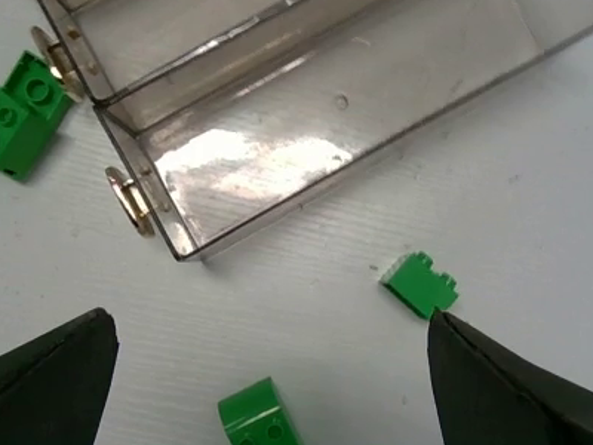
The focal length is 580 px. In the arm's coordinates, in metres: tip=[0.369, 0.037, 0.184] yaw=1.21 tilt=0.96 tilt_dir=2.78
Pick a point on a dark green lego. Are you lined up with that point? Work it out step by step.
Dark green lego: pixel (254, 414)
Where the gripper would land if it went straight down: (284, 312)
Offset right in the picture ≈ -0.015 m
Offset up in the picture ≈ -0.053 m
Picture right, in the arm's axes = (cos(yaw), sin(yaw)) = (cos(1.21), sin(1.21)) = (0.353, 0.936)
Picture up, in the arm's axes = (-sin(yaw), cos(yaw)) = (-0.936, 0.353)
Move = offset right × picture right + offset up × picture up = -0.015 × (0.353, 0.936) + (-0.053) × (-0.936, 0.353) = (0.044, -0.033) m
Target = tip + move = (0.369, 0.037) + (0.044, -0.033) = (0.413, 0.004) m
Distance to move = √(0.044² + (-0.033)²) = 0.055 m
Lined up (within 0.02 m)? 0.055 ≥ 0.02, so no
